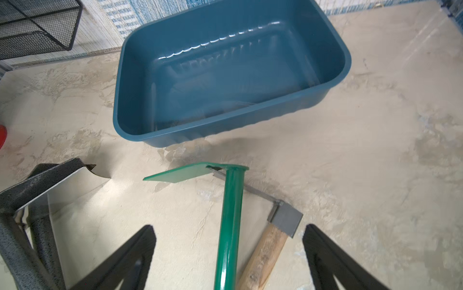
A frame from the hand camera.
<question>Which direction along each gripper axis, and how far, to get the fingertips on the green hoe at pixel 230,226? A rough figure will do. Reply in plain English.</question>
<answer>You'd move 1 mm right, 72 mm down and 63 mm forward.</answer>
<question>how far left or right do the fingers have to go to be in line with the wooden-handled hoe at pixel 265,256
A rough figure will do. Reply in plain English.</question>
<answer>Estimate: 43 mm right.</answer>
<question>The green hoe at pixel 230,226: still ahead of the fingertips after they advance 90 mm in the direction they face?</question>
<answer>No.</answer>
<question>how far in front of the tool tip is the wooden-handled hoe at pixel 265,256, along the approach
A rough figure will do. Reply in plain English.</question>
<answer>About 56 mm, forward only.</answer>
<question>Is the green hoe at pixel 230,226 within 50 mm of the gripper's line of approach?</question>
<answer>No.</answer>
